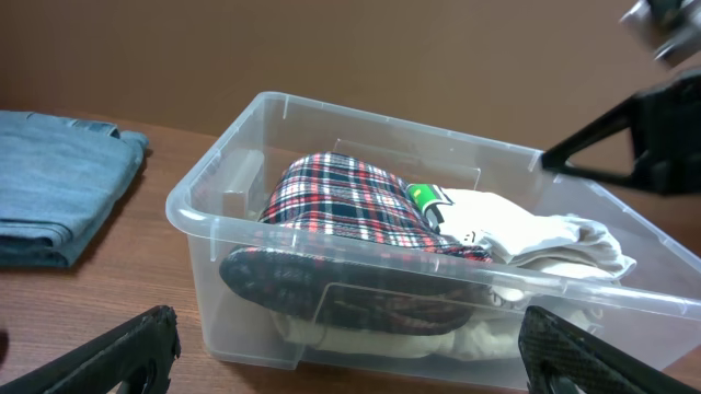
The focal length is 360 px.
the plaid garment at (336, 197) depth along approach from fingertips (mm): 213
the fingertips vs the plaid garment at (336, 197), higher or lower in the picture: lower
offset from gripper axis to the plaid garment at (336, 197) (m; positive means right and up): (-0.014, -0.066)
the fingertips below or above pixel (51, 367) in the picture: above
